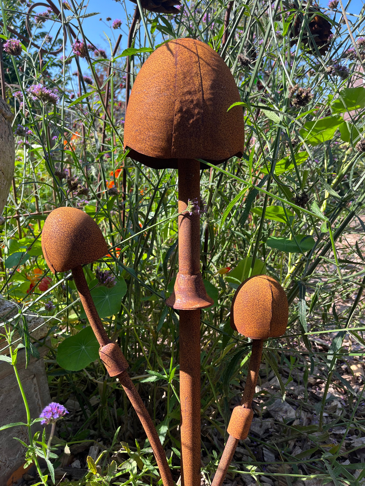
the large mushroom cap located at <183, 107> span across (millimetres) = 145
